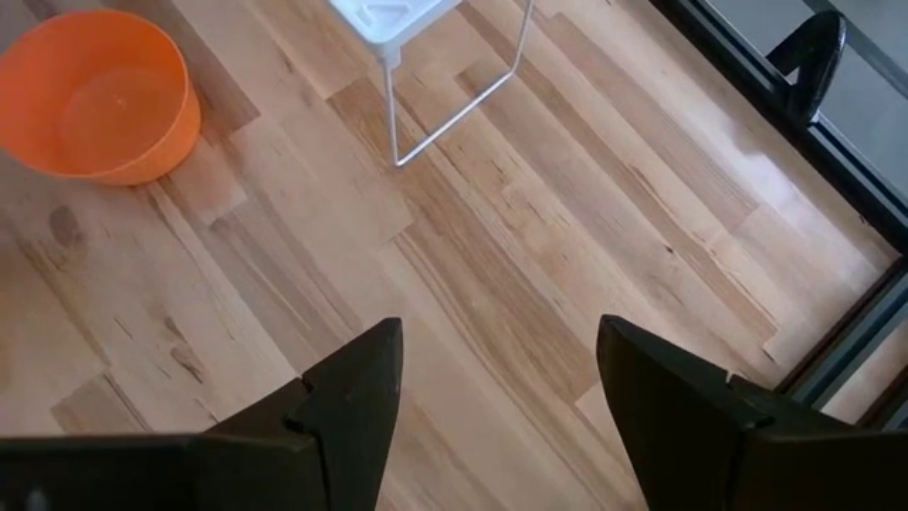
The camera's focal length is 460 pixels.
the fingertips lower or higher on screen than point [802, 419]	Higher.
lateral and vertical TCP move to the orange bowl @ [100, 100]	Left by 276 mm; up by 46 mm.
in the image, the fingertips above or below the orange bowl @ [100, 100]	Below.
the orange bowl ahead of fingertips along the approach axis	255 mm.
